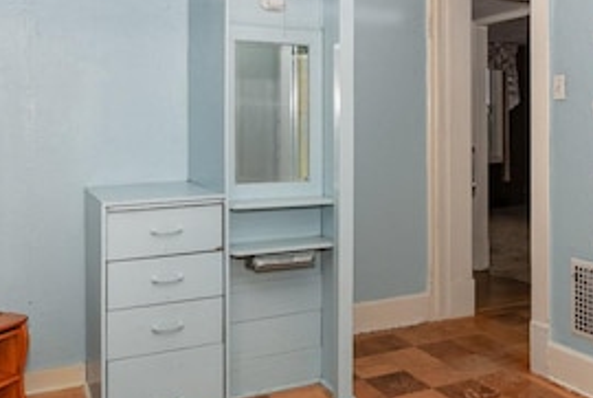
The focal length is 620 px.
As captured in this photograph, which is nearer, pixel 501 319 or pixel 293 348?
pixel 293 348

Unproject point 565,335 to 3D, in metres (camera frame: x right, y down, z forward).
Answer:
(1.35, 0.66, 3.09)

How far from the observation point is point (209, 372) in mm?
2827

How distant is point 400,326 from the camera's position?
13.1 ft

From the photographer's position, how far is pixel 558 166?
3030 millimetres

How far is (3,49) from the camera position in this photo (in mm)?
2873

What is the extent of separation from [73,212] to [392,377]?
70.2 inches

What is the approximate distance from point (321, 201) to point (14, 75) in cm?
154

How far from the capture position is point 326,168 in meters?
3.03

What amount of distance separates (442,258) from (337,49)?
1808mm

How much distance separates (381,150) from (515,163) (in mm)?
5962

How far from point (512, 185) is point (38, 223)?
7505mm

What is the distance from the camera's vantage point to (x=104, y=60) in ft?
10.0

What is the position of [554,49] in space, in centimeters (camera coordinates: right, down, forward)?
(131, -76, 296)

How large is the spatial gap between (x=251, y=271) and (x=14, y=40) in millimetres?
1528

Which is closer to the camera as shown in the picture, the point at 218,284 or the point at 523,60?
the point at 218,284

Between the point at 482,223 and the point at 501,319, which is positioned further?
the point at 482,223

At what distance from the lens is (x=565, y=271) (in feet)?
10.1

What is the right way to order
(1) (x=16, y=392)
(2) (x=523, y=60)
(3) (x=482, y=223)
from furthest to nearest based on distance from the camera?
(2) (x=523, y=60) → (3) (x=482, y=223) → (1) (x=16, y=392)

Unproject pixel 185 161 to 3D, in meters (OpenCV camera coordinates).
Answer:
(-0.57, -0.21, 3.30)

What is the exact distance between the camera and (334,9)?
9.29 ft

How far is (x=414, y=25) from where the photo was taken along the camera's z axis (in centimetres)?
385

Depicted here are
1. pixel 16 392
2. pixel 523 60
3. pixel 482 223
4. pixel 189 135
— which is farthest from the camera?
pixel 523 60
